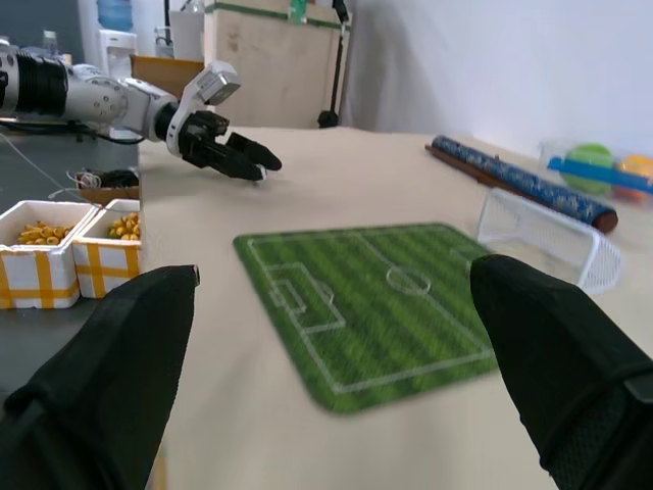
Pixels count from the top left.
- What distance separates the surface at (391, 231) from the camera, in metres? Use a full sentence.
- The depth of the surface at (391, 231) is 0.414 metres.
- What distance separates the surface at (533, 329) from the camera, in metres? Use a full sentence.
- The depth of the surface at (533, 329) is 0.075 metres.
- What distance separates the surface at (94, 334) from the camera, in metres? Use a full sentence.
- The depth of the surface at (94, 334) is 0.066 metres.
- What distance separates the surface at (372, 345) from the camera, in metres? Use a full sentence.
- The depth of the surface at (372, 345) is 0.244 metres.
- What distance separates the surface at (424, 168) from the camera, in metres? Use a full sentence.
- The depth of the surface at (424, 168) is 0.687 metres.
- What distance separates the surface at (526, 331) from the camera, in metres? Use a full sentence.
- The depth of the surface at (526, 331) is 0.077 metres.
